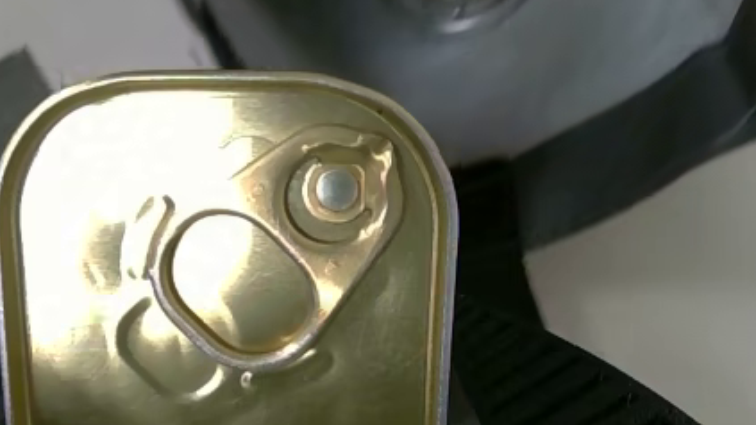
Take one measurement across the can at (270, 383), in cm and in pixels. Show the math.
Actual span: about 5.3 cm
Edges: (6, 383), (445, 383)
Apparent span = 445 - 6 = 439 px
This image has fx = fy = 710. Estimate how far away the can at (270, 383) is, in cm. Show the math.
Depth = focal length * actual span / apparent span = 710 * 5.3 / 439 = 8.6 cm
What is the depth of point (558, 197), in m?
0.215
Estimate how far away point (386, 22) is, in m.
0.267
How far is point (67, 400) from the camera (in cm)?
8.5
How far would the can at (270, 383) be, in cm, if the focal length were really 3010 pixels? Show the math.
Depth = focal length * actual span / apparent span = 3010 * 5.3 / 439 = 36.3 cm
